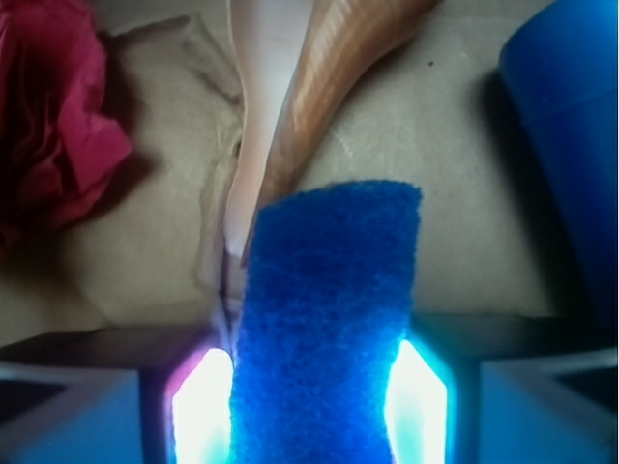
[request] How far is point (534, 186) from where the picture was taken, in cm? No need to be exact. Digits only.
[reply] 6
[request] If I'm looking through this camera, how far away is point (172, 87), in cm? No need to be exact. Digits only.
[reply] 6
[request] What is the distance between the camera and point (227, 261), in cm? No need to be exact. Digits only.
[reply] 6
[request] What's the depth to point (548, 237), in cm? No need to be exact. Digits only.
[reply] 6
